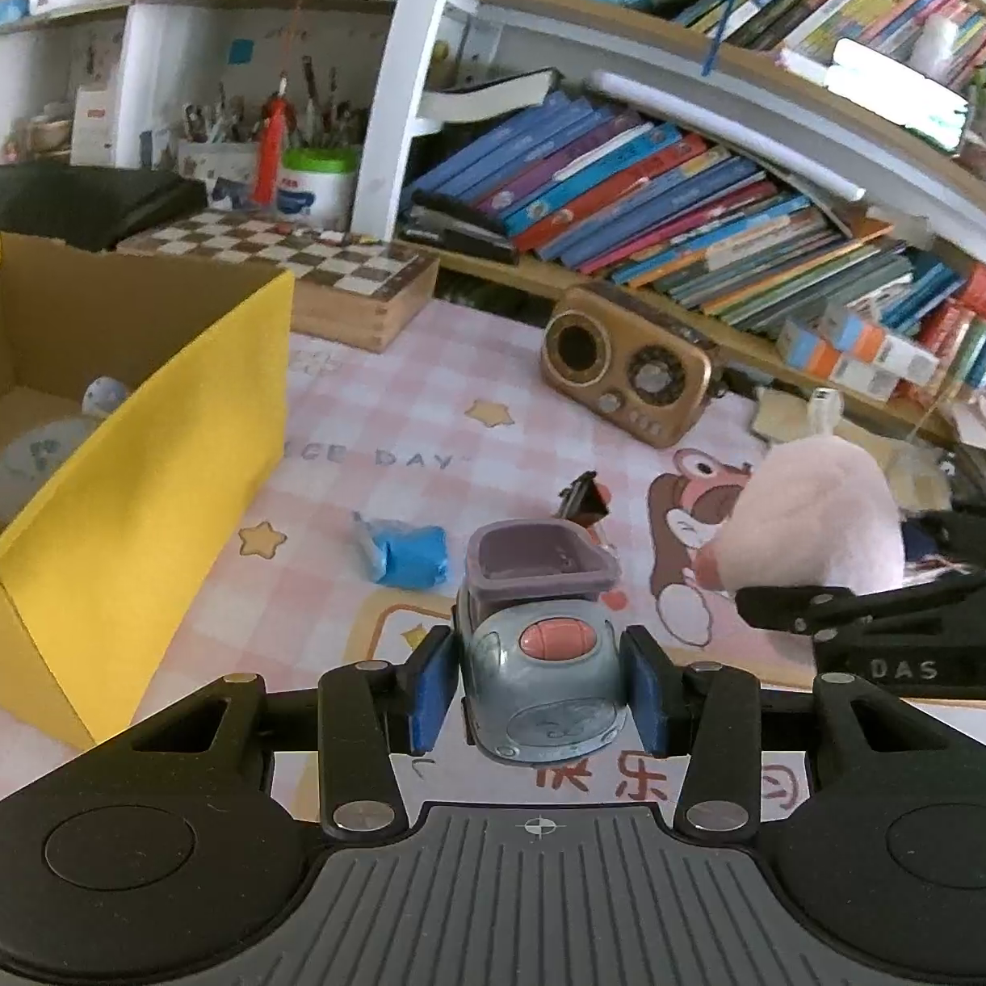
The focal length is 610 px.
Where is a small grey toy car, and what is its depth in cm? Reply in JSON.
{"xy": [538, 664], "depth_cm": 12.3}
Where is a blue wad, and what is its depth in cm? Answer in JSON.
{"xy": [406, 555], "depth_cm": 28.2}
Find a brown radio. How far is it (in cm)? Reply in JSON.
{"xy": [627, 377], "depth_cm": 44.8}
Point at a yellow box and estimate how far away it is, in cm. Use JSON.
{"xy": [162, 454], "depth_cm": 18.9}
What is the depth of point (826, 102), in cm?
43.1
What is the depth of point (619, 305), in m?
0.434
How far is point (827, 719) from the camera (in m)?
0.079
